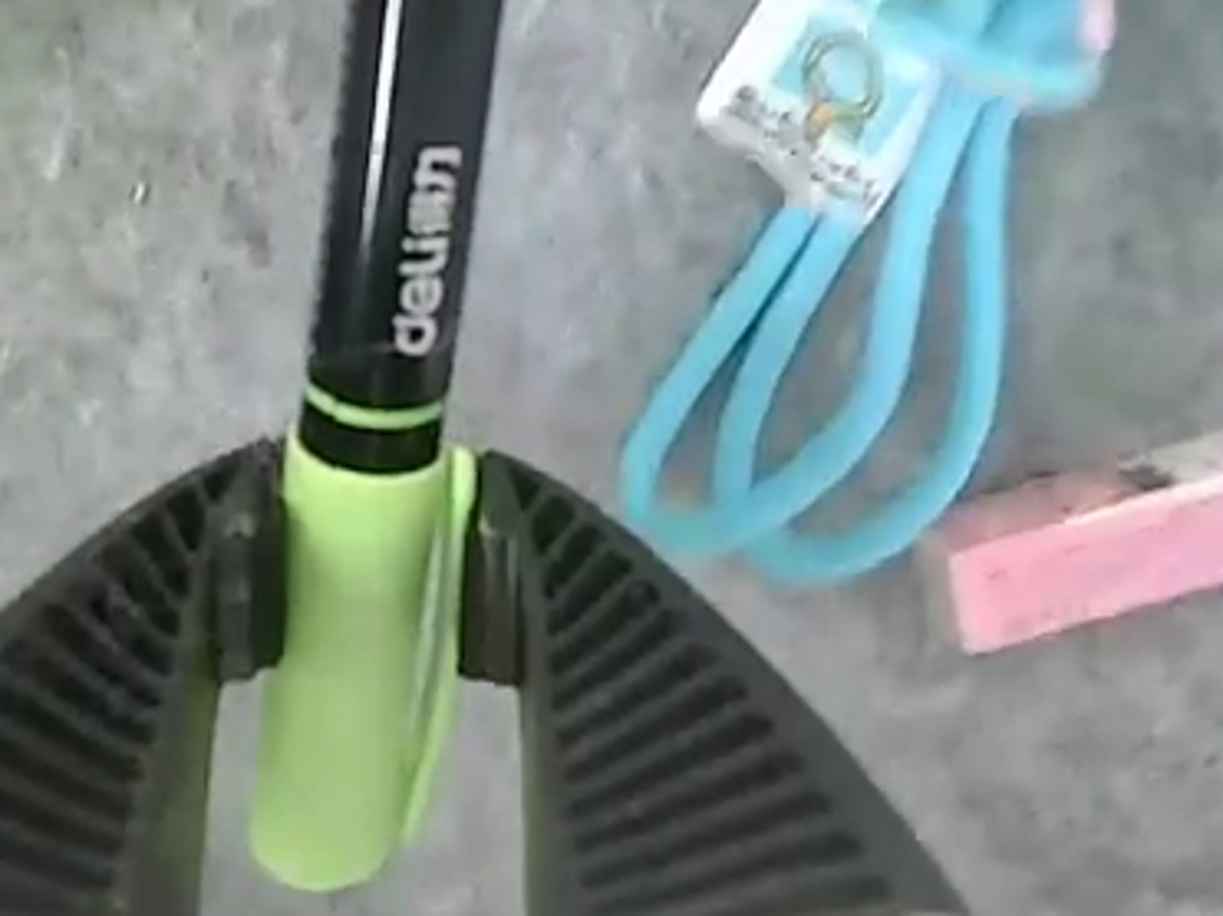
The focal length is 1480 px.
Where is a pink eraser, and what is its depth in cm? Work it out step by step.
Location: (1142, 535)
Endpoints: (1121, 465), (1159, 601)
Apparent size = sqrt((1159 - 1121)**2 + (601 - 465)**2) = 141 px
Actual size ~ 2.0 cm
Distance = focal length * actual size / apparent size = 1480 * 2.0 / 141 = 21.0 cm
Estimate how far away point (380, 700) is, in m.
0.121
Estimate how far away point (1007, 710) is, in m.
0.233
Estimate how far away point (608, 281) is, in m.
0.215
